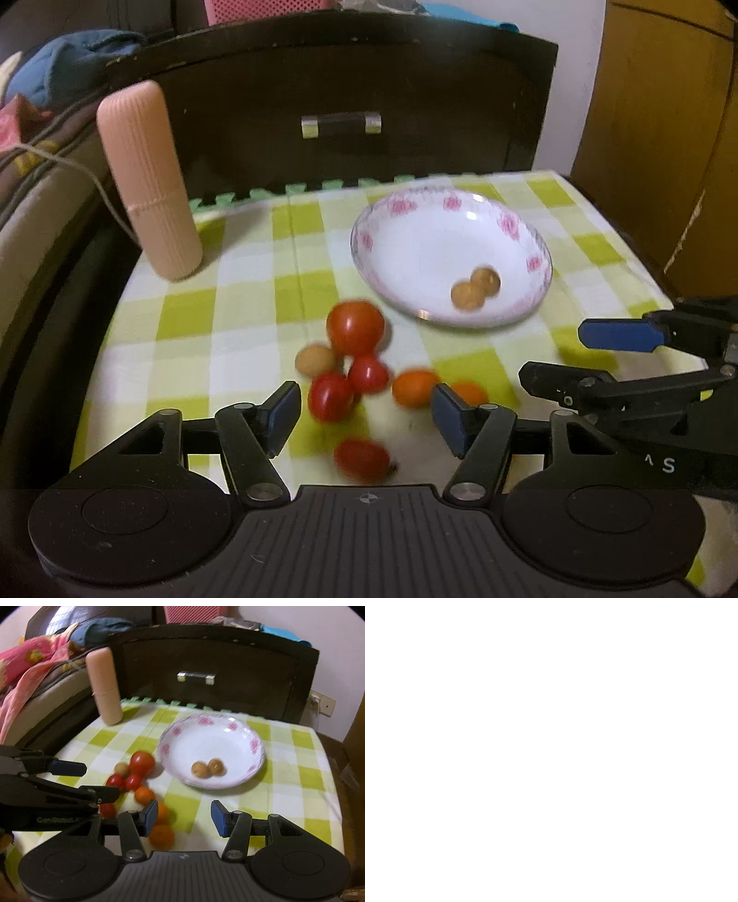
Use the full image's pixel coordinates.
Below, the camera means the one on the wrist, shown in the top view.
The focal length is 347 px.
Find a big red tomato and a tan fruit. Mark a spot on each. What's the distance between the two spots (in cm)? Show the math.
Big red tomato: at (355, 326), depth ≈ 23.6 cm
Tan fruit: at (314, 361), depth ≈ 23.2 cm
Offset in the image plane ≈ 3.6 cm
Depth offset = 23.6 - 23.2 = 0.4 cm
Straight-line distance = √(offset in the image plane² + depth offset²) = √(3.6² + 0.4²) = 3.6 cm
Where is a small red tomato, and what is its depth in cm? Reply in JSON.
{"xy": [362, 460], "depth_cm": 18.8}
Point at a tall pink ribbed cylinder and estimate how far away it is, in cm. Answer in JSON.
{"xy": [148, 179], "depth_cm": 21.9}
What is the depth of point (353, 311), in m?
0.239
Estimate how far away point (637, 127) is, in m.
0.563
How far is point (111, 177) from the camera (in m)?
0.313
